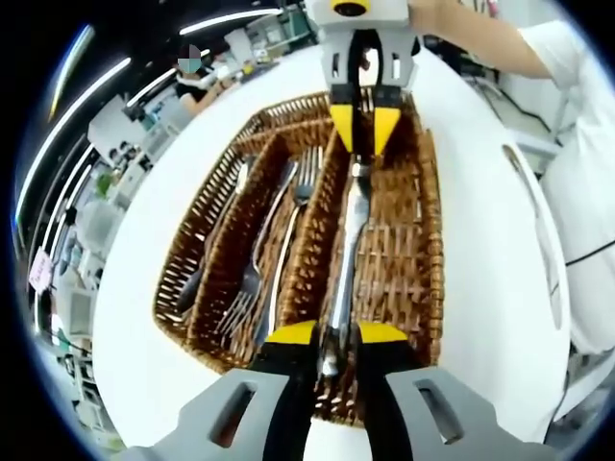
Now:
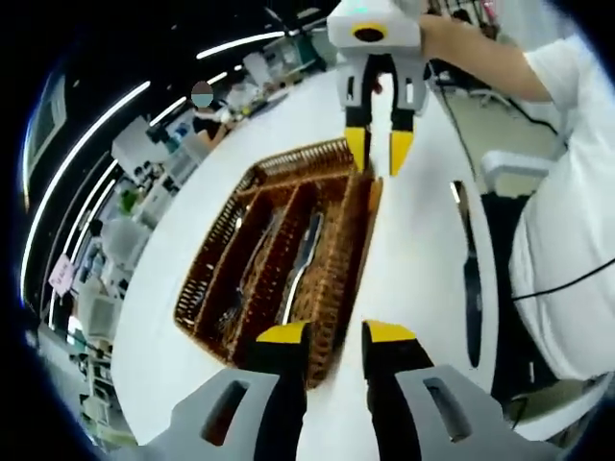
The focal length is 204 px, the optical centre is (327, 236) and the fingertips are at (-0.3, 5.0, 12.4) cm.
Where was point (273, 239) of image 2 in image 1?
[309, 189]
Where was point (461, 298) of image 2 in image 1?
[537, 258]
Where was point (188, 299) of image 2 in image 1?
[172, 285]
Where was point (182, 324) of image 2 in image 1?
[165, 322]
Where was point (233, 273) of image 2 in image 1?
[241, 241]
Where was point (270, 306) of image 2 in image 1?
[313, 288]
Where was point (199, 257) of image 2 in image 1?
[186, 224]
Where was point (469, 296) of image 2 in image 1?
[545, 254]
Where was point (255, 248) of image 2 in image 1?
[271, 205]
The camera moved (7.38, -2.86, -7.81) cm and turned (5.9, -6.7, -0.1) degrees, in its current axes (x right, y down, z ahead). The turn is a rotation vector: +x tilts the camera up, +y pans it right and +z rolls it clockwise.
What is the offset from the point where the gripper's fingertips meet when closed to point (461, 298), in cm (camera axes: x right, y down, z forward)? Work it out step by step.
In image 1: (537, 258)
Lens distortion: too large to triangulate
Estimated depth ≈ 15.6 cm
Right of the camera ≈ 12.7 cm
Down from the camera ≈ 5.8 cm
Offset = (right, down, depth) - fingertips = (12.7, 5.8, 15.6) - (-0.3, 5.0, 12.4) = (13.0, 0.8, 3.2) cm
Between the fingers? no
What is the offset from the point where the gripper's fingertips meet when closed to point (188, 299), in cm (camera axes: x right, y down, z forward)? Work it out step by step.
In image 1: (172, 285)
Lens distortion: too large to triangulate
Estimated depth ≈ 26.2 cm
Right of the camera ≈ -22.5 cm
Down from the camera ≈ 10.1 cm
Offset = (right, down, depth) - fingertips = (-22.5, 10.1, 26.2) - (-0.3, 5.0, 12.4) = (-22.2, 5.1, 13.8) cm
Between the fingers? no
